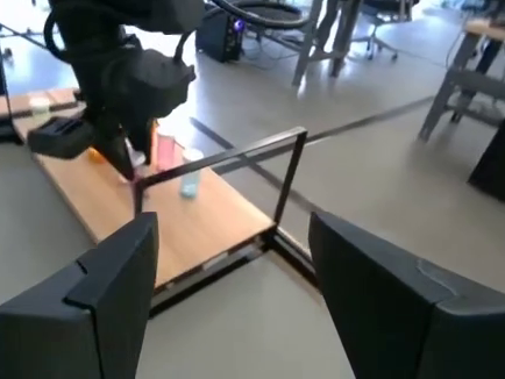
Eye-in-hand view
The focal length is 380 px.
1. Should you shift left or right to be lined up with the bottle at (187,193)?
left
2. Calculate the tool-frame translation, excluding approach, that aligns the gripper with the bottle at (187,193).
37 mm left; 149 mm down
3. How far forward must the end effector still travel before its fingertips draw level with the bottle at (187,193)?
355 mm
